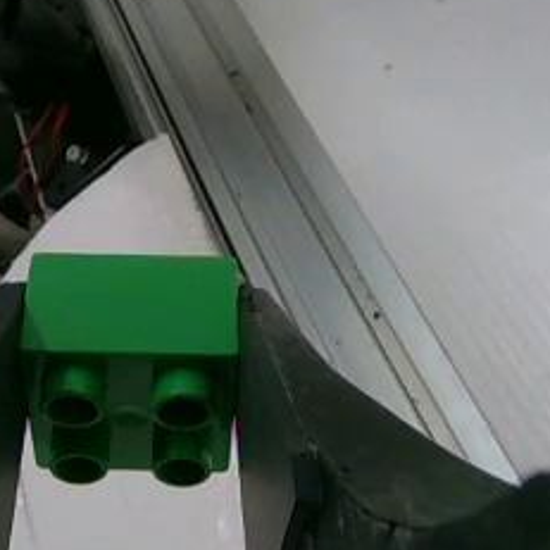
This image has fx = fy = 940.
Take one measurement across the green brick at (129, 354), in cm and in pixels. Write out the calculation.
Actual span ≈ 3.3 cm
Edges: (127, 466), (132, 254)
Apparent span = sqrt((132 - 127)^2 + (466 - 254)^2) = 212 px
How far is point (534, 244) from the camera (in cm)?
34.8
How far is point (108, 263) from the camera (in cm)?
14.0
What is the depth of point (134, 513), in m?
0.41
